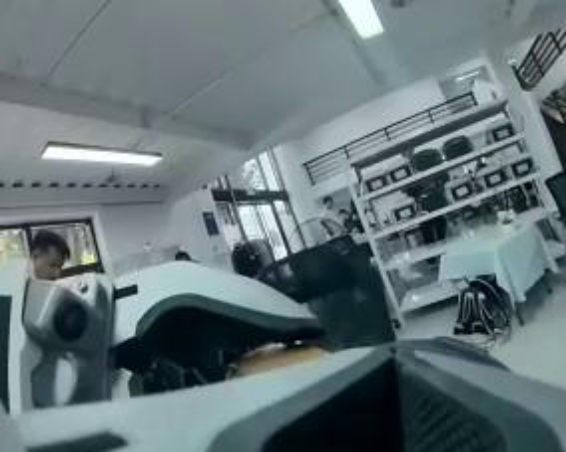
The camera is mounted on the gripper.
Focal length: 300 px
Along the camera's viewing axis, point <351, 54> is 2.63 m out.
Along the camera's viewing axis, point <493, 311> is 1.80 m out.
Along the camera's viewing axis, point <134, 188> is 4.60 m out.
Along the camera's viewing axis, point <168, 251> is 4.46 m out.
Along the camera's viewing axis, point <451, 265> is 2.17 m out.
